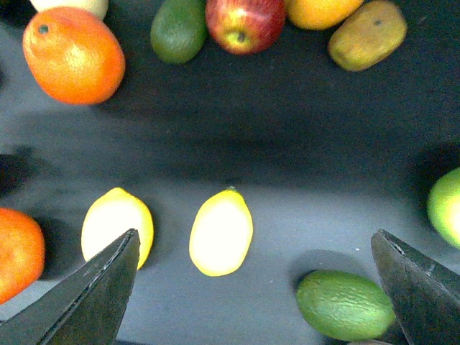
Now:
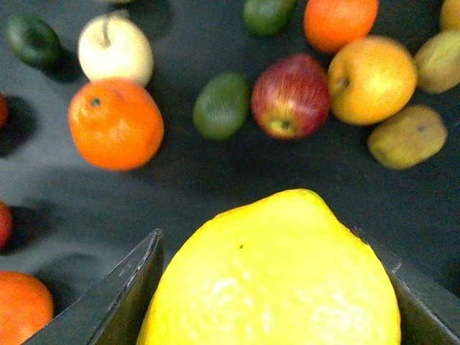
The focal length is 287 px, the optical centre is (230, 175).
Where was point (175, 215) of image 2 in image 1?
[148, 143]
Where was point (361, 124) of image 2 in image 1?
[319, 28]
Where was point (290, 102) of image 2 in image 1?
[240, 9]
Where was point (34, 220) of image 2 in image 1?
[18, 164]
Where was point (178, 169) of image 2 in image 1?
[145, 99]
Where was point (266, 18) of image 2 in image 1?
out of view
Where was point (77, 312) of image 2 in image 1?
on the gripper
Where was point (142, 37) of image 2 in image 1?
out of view
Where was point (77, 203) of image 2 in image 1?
[55, 144]
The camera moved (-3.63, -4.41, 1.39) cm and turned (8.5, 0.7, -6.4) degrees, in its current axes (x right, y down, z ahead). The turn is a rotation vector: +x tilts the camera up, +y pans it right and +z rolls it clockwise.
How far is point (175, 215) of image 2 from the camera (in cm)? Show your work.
In image 1: (148, 143)
Lens distortion: small
With the camera's turn undone = (148, 143) rotated by (-8.5, -0.7, 6.4) degrees = (147, 176)
Disparity in y = 176 - 215 = -39 px
Pixels from centre = 176 - 175 = 1 px
Depth = (focal length * move down - pixels from centre * move ahead) / disparity = (287 * (-4.41) - 1 * 1.39) / (-39) = (-1265.67 - 1.39) / (-39) = -1267.06 / (-39) = 32.5 cm
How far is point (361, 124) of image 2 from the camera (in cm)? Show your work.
In image 1: (319, 28)
Lens distortion: small
With the camera's turn undone = (319, 28) rotated by (-8.5, -0.7, 6.4) degrees = (323, 88)
Disparity in x = 323 - 361 = -38 px
Pixels from centre = 323 - 230 = 93 px
Depth = (focal length * move right - pixels from centre * move ahead) / disparity = (287 * (-3.63) - 93 * 1.39) / (-38) = (-1041.81 - 129.27) / (-38) = -1171.08 / (-38) = 30.8 cm
